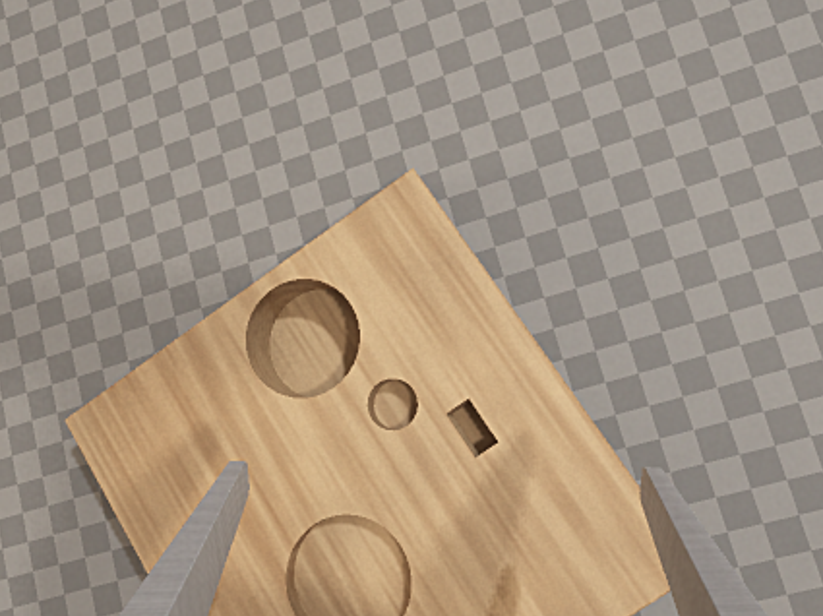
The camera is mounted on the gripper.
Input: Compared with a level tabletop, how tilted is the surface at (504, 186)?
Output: About 0 degrees
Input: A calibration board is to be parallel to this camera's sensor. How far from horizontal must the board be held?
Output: About 13 degrees
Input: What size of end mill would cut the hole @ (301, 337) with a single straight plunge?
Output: About 3.5 centimetres
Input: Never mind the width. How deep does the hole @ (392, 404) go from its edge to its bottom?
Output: About 0.8 centimetres
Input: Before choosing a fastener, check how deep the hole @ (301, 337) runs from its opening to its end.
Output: About 2.0 centimetres
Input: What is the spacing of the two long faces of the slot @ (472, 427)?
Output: About 0.8 centimetres
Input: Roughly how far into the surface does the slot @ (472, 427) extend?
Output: About 1.3 centimetres
